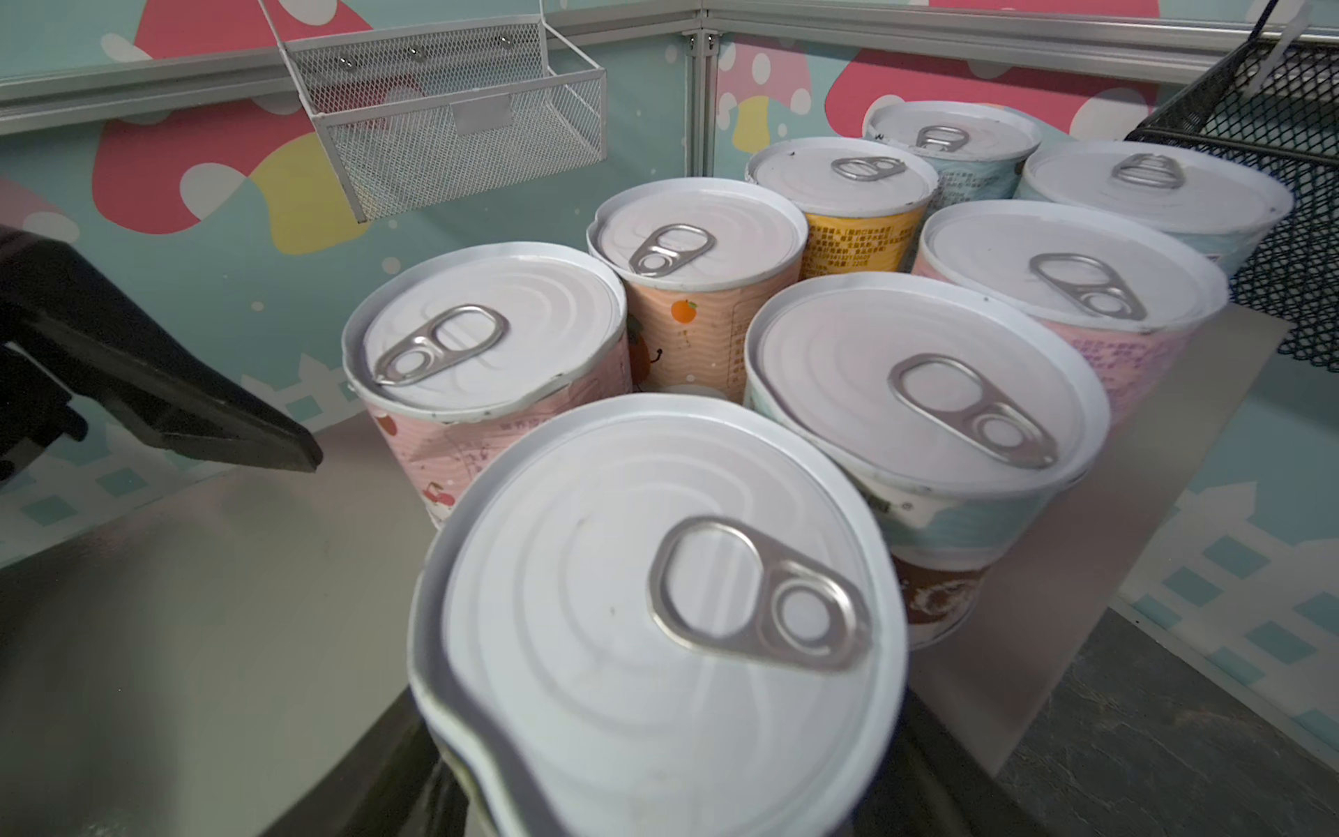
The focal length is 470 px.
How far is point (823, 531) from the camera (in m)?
0.078
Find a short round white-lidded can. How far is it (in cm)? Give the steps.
Location: (657, 623)
Edges: (411, 615), (904, 615)
Span in the image = 904 − 411 = 493 px
True span ≈ 7.3 cm
Depth = focal length × true span ÷ span in the image = 470 × 7.3 ÷ 493 = 7.0 cm
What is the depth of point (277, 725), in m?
0.116
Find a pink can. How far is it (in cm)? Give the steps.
Location: (1104, 277)
Edges: (976, 201), (1178, 355)
Span in the image = √((1178 − 976)² + (355 − 201)²) = 254 px
True span ≈ 7.3 cm
Depth = focal length × true span ÷ span in the image = 470 × 7.3 ÷ 254 = 13.5 cm
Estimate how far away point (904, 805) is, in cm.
6.8
